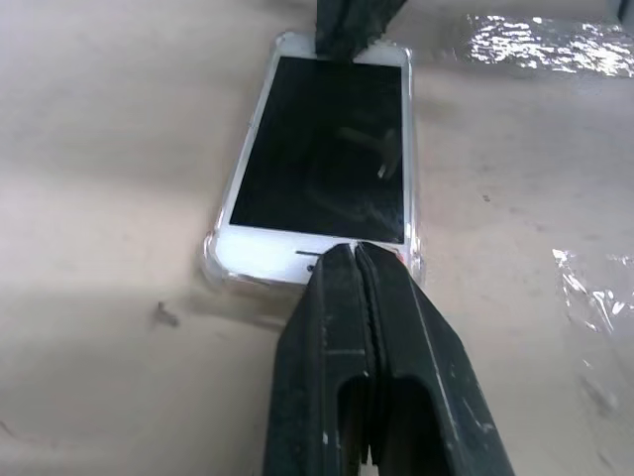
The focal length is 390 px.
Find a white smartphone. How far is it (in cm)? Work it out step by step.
Position in the image: (320, 180)
Edges: (242, 152), (411, 171)
Apparent span = sqrt((411 - 242)^2 + (171 - 152)^2) = 170 px
Physical span ≈ 5.2 cm
Distance from the camera = focal length * physical span / apparent span = 390 * 5.2 / 170 = 11.9 cm
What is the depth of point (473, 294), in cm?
10.0
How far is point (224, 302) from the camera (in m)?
0.097
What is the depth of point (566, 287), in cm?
10.1
